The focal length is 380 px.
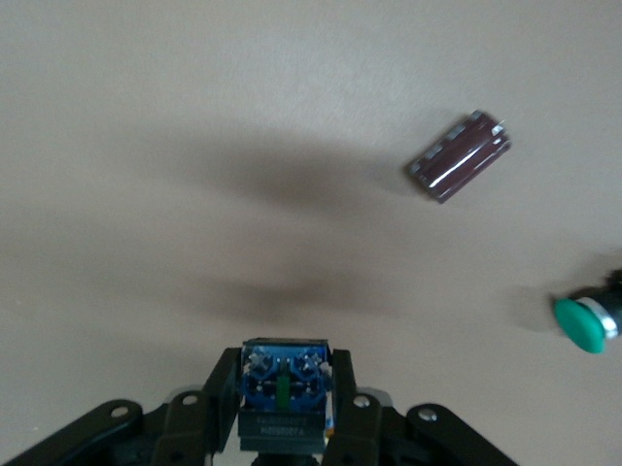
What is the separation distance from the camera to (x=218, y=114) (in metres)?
0.232

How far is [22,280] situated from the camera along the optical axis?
0.873ft

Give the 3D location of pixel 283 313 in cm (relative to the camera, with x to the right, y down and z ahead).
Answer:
(-2.2, 5.6, 26.8)

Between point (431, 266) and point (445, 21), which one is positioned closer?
point (445, 21)

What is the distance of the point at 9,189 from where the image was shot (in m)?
0.248

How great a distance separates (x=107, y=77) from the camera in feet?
0.748

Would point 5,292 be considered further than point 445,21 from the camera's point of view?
Yes

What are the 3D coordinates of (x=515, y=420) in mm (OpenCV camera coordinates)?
(157, 145, 289)

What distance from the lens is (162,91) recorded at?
230mm

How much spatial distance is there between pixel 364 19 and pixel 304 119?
2.60 inches

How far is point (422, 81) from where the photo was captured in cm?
22.4

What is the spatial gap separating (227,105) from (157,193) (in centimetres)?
7.4

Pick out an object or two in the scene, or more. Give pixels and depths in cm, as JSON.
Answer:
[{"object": "green-capped button", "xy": [583, 325], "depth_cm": 23.8}, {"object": "maroon cylinder", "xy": [459, 158], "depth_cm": 21.2}]

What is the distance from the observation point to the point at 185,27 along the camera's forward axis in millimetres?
219

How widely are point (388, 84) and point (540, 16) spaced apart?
0.306 feet

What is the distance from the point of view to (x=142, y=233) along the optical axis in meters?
0.255

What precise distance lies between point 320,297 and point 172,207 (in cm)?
11.7

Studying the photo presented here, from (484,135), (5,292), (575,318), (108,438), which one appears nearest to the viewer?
(108,438)
